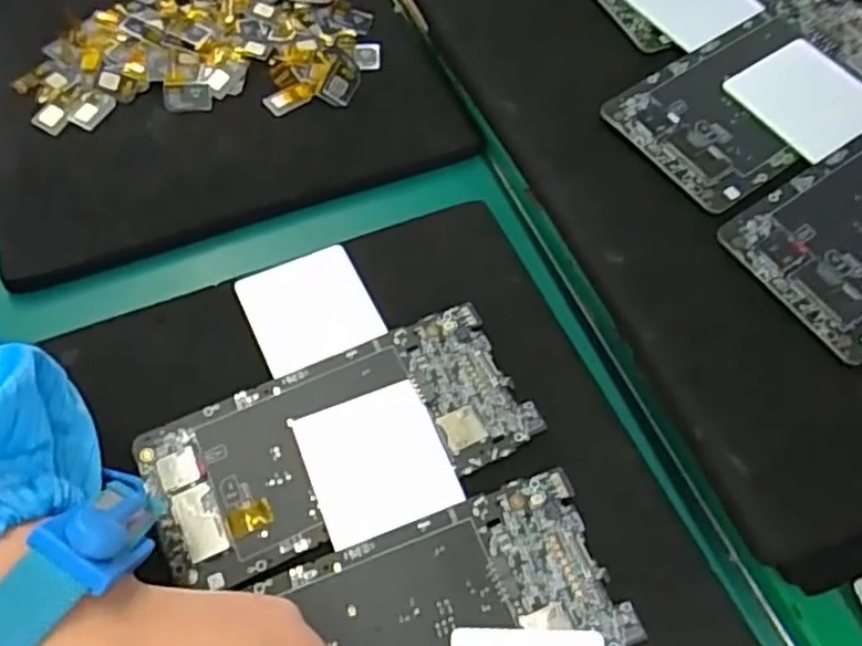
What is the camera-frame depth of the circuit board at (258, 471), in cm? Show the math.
Opposite edges: (159, 538), (512, 382)
Physical size across the line of sight ≈ 15.9 cm
Apparent size = sqrt((512 - 159)^2 + (538 - 382)^2) = 386 px
Focal length ≈ 740 px
Depth = focal length * physical size / apparent size = 740 * 15.9 / 386 = 30.5 cm
